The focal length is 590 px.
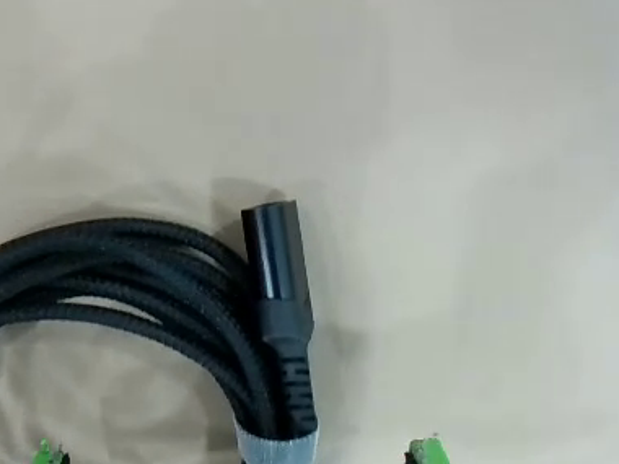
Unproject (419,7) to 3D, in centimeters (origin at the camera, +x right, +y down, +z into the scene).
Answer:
(2.7, -5.5, 13.6)

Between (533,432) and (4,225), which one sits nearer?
(4,225)

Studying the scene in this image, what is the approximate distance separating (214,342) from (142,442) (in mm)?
43

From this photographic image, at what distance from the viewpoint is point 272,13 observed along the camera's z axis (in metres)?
0.130

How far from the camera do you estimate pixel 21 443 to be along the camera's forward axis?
5.74 inches

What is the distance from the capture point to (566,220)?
0.160m

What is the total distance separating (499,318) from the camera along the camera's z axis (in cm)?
16.4

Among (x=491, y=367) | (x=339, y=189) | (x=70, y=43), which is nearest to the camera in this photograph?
(x=70, y=43)

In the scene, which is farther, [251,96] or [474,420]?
[474,420]

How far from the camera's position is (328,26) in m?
0.133

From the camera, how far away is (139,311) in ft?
0.453

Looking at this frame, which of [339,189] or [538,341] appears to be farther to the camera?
[538,341]

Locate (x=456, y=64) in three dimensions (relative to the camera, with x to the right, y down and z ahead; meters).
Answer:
(0.037, -0.042, 0.141)

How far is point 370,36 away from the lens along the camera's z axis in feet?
0.444

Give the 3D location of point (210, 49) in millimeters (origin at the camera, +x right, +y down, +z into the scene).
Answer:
(-21, -42, 129)

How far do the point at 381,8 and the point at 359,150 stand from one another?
0.035 meters

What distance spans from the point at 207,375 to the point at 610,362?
0.434ft

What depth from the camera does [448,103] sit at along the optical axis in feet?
0.471

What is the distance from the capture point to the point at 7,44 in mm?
119

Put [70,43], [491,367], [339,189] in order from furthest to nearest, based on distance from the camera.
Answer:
[491,367] → [339,189] → [70,43]

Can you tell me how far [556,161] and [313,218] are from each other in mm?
70

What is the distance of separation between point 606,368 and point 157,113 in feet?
0.527

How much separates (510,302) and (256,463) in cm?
8.4
